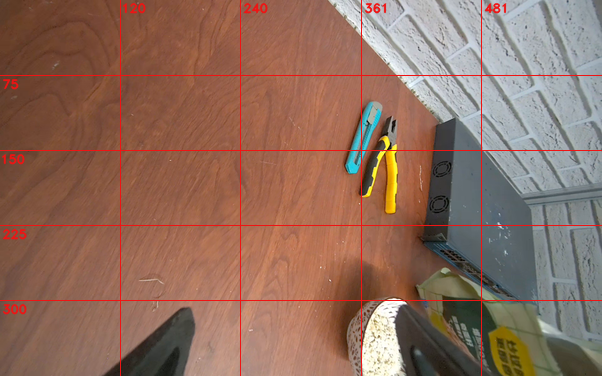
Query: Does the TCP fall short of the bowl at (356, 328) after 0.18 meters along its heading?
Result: nope
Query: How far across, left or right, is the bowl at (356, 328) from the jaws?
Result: right by 0.071 meters
